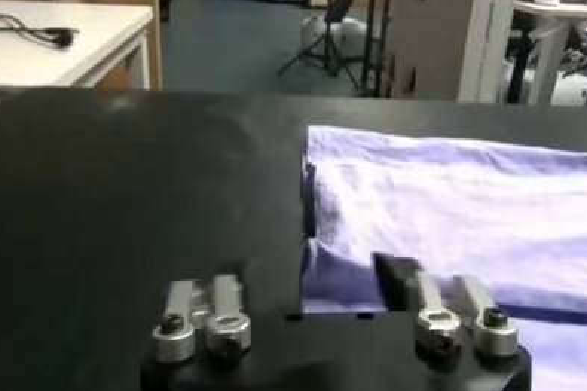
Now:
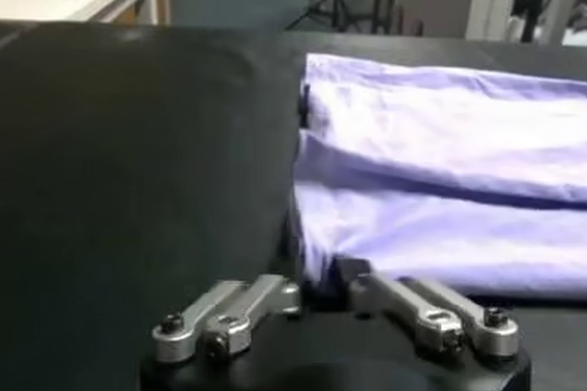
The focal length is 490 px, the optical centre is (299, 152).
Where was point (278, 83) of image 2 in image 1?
[277, 157]
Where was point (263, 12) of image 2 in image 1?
[255, 55]
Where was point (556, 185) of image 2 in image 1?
out of view
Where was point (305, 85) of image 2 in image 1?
[307, 163]
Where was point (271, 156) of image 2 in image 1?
[273, 254]
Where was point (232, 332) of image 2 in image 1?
moved
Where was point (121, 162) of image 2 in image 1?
[105, 266]
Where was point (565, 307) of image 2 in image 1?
out of view
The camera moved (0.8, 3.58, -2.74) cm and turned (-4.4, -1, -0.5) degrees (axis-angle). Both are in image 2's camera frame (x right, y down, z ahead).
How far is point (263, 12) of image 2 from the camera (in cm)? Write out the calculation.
In image 1: (255, 55)
Lens distortion: small
Without the rotation = (255, 55) rotated by (4.4, 1, 0.5) degrees = (264, 15)
Shift in y = 15 - 12 = 3 px, too small to triangulate
Depth by eye ≈ 381.3 cm
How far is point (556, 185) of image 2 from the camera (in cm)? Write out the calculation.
In image 1: out of view, so can't triangulate
Depth by eye ≈ 28.7 cm
